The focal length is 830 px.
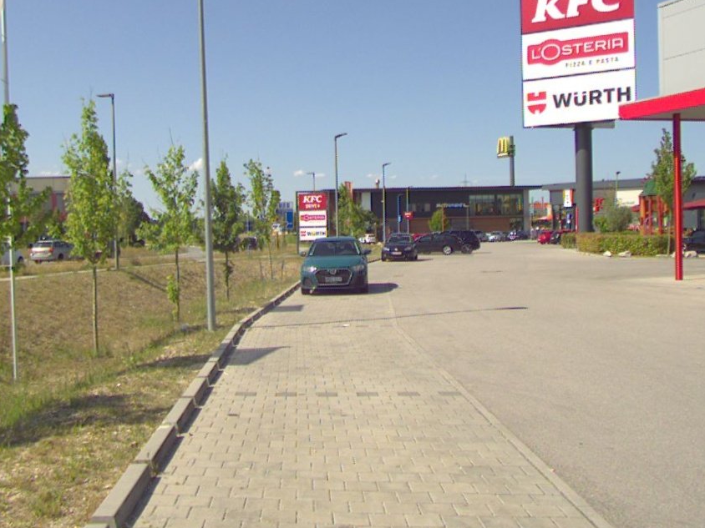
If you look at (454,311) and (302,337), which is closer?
(302,337)

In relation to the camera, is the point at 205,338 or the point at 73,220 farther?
the point at 73,220

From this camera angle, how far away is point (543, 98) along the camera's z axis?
65.1 m

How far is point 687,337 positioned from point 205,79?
26.8ft

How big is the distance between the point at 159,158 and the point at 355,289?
842 centimetres

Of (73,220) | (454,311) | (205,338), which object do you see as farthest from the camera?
(73,220)

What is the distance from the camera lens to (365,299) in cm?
1914

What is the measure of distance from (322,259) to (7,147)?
9793 mm

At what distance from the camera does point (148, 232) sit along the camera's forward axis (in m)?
26.2

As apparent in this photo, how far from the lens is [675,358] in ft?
31.8

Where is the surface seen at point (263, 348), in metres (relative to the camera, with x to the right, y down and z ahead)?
(-1.26, 1.12, 11.43)

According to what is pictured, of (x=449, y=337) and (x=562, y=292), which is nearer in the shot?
(x=449, y=337)

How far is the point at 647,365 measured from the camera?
9.32 meters

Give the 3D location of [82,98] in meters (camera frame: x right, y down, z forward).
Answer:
(-6.39, -3.76, 18.87)

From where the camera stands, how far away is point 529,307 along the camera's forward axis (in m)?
16.0

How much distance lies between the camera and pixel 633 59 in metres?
62.3

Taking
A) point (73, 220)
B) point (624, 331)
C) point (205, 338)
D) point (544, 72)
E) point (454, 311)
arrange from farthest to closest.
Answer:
1. point (544, 72)
2. point (73, 220)
3. point (454, 311)
4. point (205, 338)
5. point (624, 331)

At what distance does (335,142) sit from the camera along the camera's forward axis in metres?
38.1

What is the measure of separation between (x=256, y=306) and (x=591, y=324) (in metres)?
7.95

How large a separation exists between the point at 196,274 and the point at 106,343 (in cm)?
1727

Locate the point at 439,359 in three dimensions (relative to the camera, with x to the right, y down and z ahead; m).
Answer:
(1.01, 1.10, 10.19)

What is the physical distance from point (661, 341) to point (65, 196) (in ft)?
42.5

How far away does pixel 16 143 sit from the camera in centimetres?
1344
